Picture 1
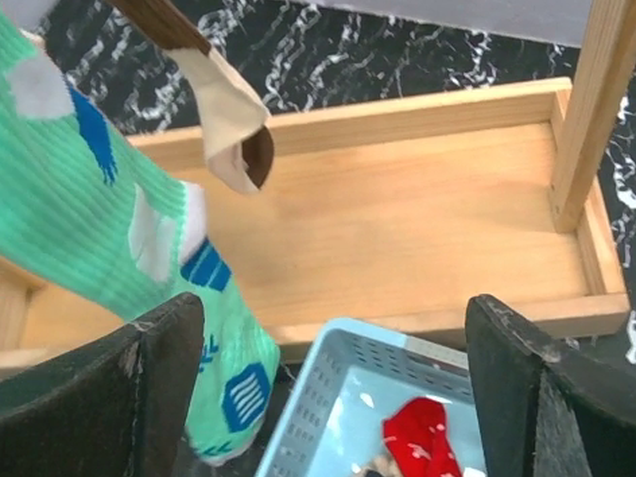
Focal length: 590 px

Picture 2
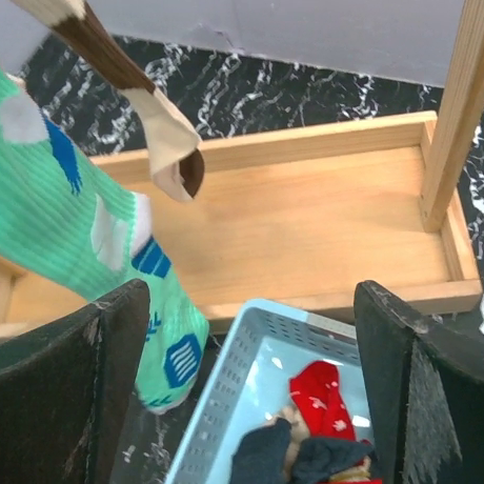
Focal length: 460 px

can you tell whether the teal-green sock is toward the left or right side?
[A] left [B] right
A
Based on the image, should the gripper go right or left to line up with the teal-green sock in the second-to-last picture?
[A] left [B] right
A
